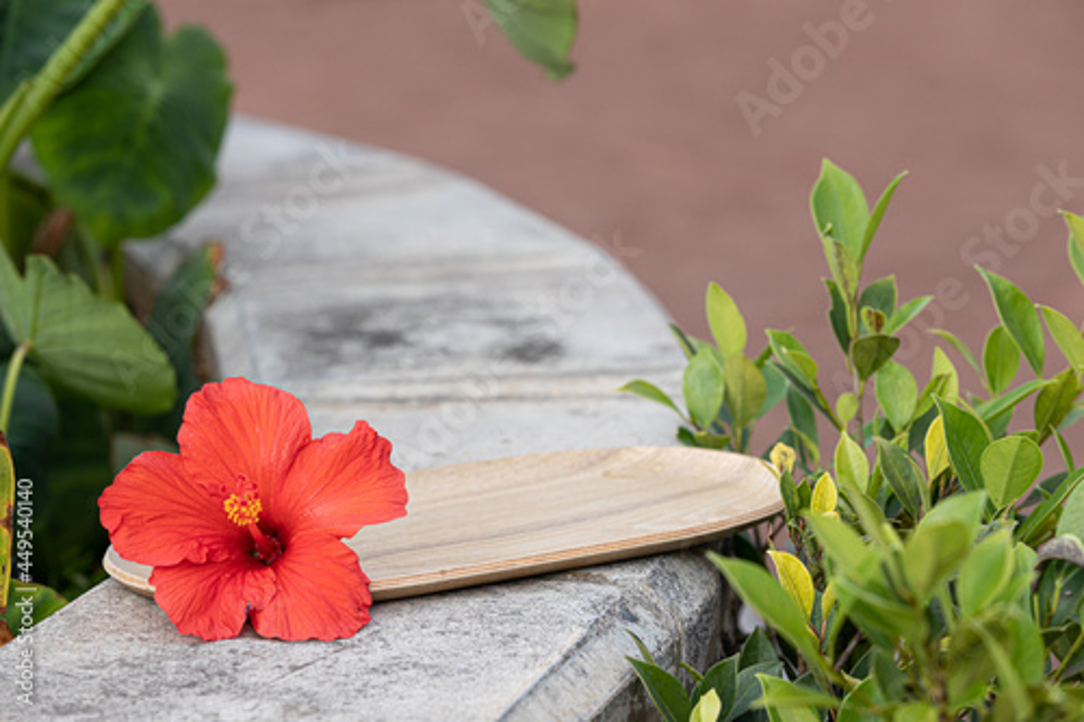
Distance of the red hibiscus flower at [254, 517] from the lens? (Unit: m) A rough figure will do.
0.68 m

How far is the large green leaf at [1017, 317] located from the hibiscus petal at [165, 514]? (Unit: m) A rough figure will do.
0.36 m

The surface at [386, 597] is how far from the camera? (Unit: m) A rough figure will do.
0.70 m

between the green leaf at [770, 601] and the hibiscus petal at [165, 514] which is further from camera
the hibiscus petal

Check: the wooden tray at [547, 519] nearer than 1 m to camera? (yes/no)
yes

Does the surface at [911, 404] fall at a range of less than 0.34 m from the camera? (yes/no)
no

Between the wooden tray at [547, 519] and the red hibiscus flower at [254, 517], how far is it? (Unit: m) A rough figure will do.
0.13 m

